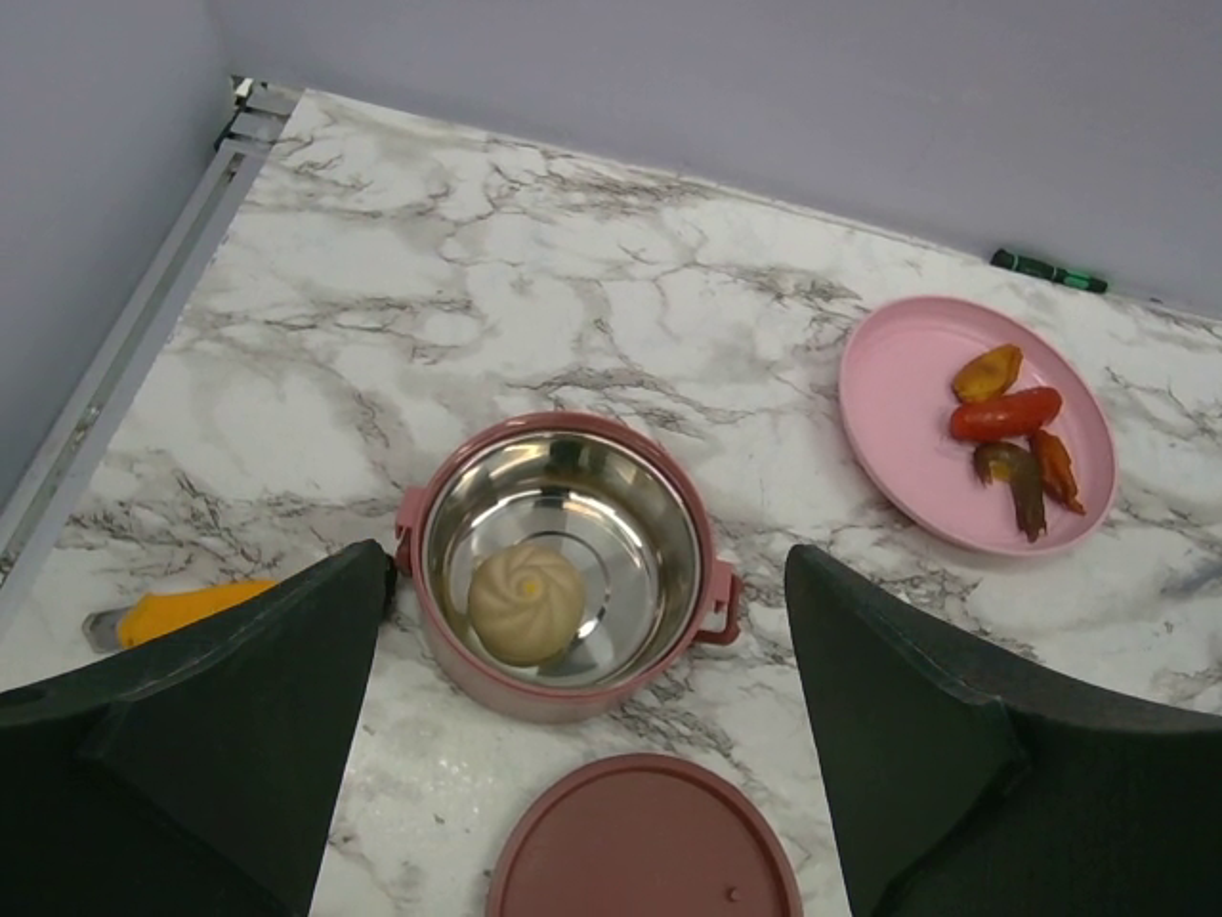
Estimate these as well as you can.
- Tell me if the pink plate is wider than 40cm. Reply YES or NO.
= NO
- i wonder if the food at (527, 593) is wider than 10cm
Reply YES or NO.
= NO
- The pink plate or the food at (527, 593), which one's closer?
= food
